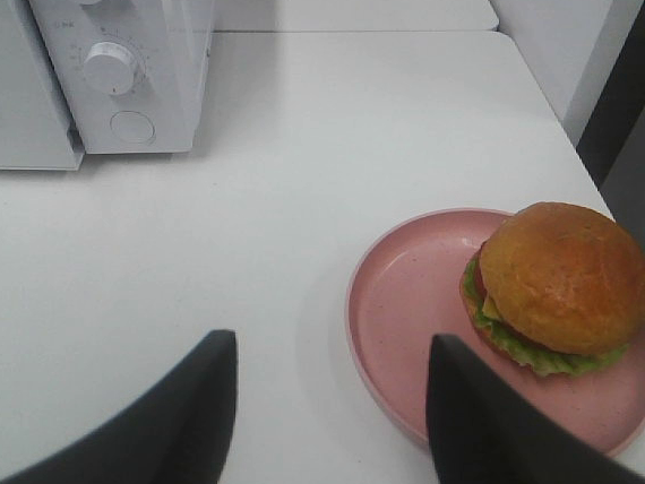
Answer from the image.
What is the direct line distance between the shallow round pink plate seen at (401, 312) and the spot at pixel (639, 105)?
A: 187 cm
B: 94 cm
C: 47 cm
B
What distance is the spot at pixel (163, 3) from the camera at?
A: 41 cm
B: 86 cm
A
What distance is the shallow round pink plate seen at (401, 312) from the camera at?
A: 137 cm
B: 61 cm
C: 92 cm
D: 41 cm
D
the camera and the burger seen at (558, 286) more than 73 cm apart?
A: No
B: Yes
A
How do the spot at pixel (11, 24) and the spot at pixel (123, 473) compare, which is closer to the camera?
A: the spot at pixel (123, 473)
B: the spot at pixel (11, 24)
A
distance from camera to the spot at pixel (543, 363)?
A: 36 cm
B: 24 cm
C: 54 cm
A
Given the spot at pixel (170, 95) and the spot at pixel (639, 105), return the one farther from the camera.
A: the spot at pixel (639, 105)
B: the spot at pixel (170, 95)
A
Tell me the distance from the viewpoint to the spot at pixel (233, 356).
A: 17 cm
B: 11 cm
B
